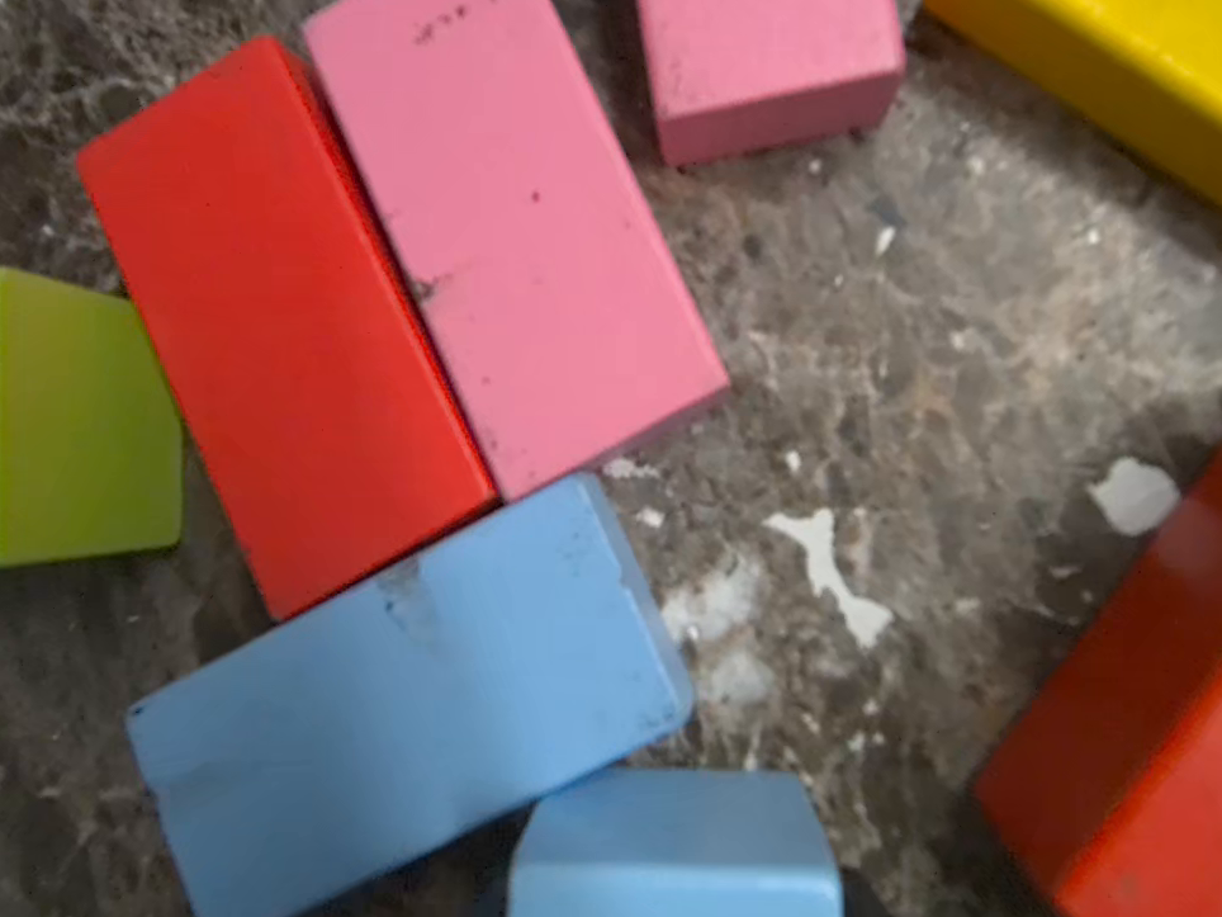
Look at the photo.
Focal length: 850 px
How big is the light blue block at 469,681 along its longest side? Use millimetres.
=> approx. 62 millimetres
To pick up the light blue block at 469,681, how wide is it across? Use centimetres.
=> approx. 2.8 centimetres
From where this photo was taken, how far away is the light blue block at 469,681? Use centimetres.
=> approx. 9.6 centimetres
